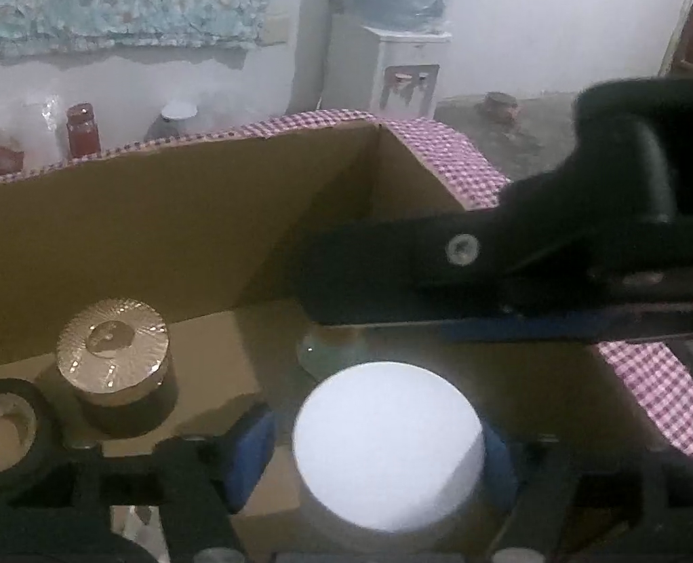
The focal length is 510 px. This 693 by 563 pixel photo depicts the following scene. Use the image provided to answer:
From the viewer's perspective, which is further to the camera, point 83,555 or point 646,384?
point 646,384

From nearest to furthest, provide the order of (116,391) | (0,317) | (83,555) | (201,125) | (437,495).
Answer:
(83,555), (437,495), (116,391), (0,317), (201,125)

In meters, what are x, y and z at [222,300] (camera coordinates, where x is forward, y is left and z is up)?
(0.299, 0.075, -0.011)

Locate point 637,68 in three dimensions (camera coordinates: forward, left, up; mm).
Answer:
(2221, -1547, 1160)

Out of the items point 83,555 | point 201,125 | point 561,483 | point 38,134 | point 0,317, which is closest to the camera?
point 83,555

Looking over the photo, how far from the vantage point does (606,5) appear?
71.05 inches

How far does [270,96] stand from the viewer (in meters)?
1.509

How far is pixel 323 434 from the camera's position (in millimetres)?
125

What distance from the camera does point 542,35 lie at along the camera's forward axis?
178.0cm

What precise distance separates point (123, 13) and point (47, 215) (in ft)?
3.871

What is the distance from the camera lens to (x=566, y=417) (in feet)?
0.557

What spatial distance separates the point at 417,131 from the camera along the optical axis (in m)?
0.503

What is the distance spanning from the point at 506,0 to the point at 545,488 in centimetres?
193.1

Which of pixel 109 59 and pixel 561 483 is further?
pixel 109 59

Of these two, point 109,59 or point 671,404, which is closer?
point 671,404

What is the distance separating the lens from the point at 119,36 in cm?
112.7

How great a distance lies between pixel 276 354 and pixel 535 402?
0.497 feet

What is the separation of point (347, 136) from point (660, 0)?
269.4 cm

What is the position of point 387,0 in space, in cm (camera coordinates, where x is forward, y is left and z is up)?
(125.7, -10.7, 78.6)

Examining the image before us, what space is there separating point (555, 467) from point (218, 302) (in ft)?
0.798

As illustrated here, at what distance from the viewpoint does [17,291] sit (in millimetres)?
233

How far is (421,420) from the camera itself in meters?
0.126

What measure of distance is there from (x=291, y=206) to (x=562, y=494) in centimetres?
22.7
